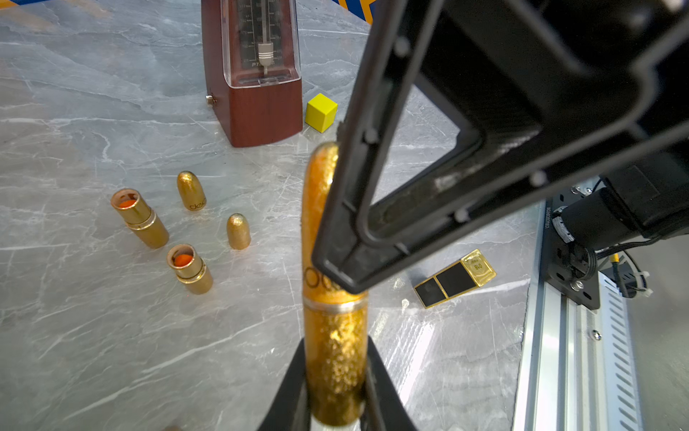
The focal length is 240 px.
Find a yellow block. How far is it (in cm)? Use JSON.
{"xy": [321, 108], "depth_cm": 30.6}
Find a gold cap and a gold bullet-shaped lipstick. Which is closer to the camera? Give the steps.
Gold cap: pixel (192, 195), depth ~ 21.7 cm
Gold bullet-shaped lipstick: pixel (142, 220), depth ~ 17.6 cm
Depths: 17.6 < 21.7
Closer to the camera: gold bullet-shaped lipstick
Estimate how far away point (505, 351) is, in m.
0.241
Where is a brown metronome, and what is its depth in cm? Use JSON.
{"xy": [247, 29], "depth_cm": 21.5}
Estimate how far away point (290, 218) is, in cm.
25.3
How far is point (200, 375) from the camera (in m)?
0.174
